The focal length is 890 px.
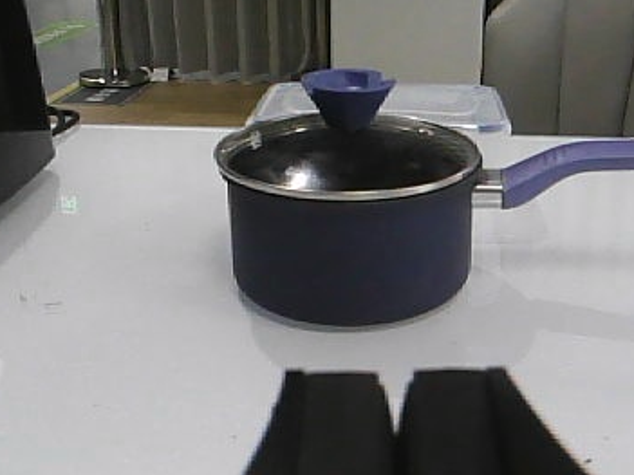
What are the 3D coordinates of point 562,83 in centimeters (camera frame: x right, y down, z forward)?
(44.1, -27.6, 156.5)

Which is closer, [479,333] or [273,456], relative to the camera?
[273,456]

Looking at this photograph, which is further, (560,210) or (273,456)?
(560,210)

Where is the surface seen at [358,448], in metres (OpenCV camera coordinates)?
(0.005, 0.023, 0.098)

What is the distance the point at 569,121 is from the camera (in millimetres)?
1582

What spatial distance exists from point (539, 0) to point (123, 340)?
119.2cm

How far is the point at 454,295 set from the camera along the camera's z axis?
0.586 m

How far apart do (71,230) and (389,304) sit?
0.931 ft

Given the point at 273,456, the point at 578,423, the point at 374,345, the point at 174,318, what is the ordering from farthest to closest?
1. the point at 174,318
2. the point at 374,345
3. the point at 578,423
4. the point at 273,456

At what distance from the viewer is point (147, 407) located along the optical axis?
1.570ft

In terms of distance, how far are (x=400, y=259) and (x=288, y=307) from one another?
0.078 meters

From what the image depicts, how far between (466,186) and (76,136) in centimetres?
50.9

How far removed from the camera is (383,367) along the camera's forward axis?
50.9 centimetres

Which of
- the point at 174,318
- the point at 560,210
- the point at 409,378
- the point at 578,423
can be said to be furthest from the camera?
the point at 560,210

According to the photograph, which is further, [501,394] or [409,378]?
[409,378]

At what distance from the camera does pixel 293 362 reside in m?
0.517

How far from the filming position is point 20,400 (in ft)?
1.603

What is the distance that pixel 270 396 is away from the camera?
0.485 meters

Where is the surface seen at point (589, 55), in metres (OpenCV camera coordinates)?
(0.482, -0.323, 1.536)

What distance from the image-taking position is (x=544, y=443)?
0.097m

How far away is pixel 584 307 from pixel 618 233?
0.134 m

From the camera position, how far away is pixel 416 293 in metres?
0.552

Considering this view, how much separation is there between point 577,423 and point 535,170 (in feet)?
0.579
